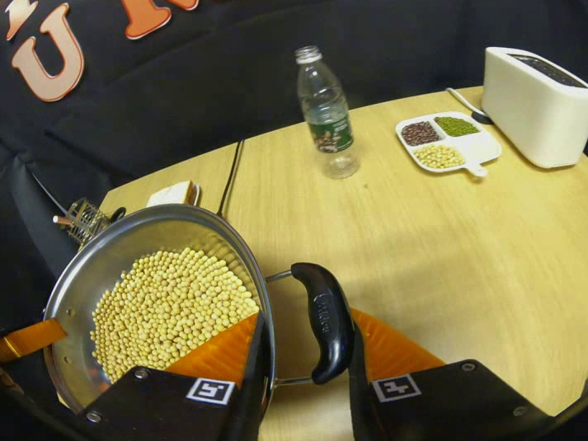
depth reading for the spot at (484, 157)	30.6 cm.
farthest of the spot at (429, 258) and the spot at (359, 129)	The spot at (359, 129).
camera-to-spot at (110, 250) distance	22.4 cm.
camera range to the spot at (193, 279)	21.1 cm.
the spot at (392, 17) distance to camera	37.5 cm.
